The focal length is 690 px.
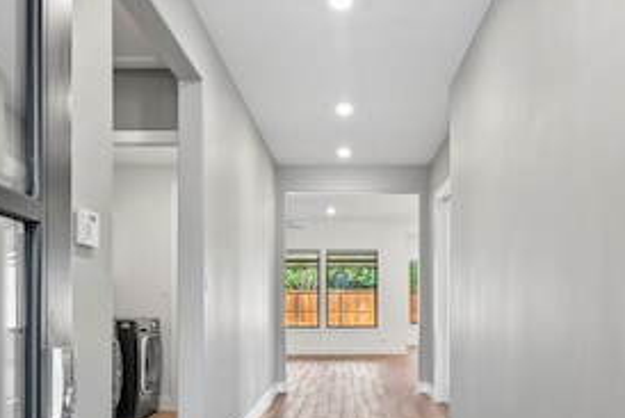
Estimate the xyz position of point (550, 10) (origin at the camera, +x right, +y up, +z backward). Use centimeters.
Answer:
(86, 70, -254)

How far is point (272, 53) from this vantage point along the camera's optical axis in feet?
14.9

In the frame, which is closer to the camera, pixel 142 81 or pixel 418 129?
pixel 142 81

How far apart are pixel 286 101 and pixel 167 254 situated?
7.85 ft

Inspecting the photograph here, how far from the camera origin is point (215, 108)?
14.7 ft

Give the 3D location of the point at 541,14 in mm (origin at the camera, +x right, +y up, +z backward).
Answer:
(867, 714, -2650)

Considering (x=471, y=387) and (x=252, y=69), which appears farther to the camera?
(x=252, y=69)

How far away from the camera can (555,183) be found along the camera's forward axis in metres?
2.39

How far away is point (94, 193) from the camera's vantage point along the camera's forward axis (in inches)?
91.8

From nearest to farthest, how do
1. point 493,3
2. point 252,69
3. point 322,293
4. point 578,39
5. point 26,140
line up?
point 26,140 → point 578,39 → point 493,3 → point 252,69 → point 322,293

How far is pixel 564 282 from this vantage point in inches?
88.0

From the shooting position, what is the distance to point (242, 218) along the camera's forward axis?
5.57 metres

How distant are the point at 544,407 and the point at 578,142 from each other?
974 mm

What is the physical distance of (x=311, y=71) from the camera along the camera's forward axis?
4868mm

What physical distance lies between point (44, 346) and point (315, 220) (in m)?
12.2

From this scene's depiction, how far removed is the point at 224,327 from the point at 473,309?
167 cm

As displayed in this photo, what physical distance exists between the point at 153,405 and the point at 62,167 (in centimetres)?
601

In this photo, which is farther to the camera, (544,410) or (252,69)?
(252,69)

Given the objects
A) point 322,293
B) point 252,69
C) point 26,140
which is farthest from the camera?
point 322,293

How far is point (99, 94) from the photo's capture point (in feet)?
7.94

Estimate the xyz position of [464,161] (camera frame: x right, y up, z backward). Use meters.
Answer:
(0.95, 0.28, -4.29)

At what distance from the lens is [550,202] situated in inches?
95.9

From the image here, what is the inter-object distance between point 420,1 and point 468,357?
2016 mm
